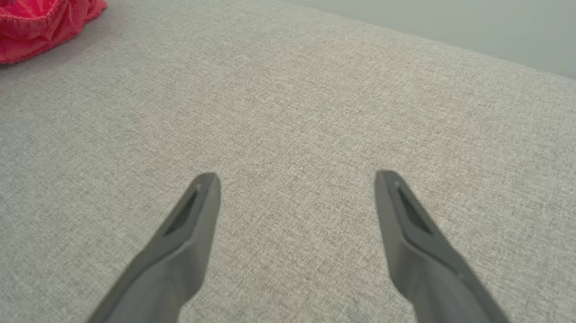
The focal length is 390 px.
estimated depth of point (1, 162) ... 23.5 cm
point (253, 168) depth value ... 21.5 cm
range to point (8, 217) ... 20.5 cm
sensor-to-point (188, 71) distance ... 29.0 cm
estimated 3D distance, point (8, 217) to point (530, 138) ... 29.6 cm
